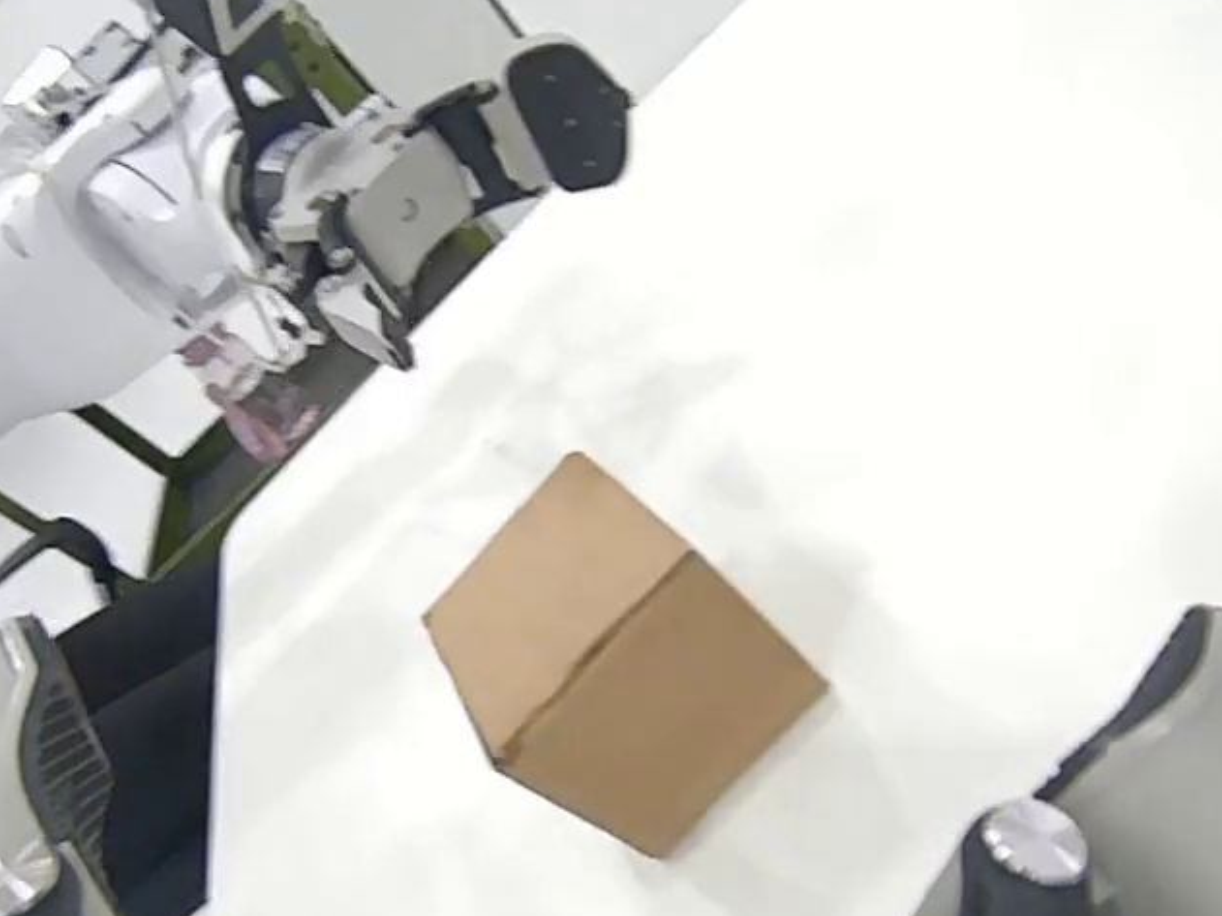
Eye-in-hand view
the brown carton at (622, 684) - width (metres): 0.111
sensor-to-brown carton at (622, 684) distance (metres): 0.265
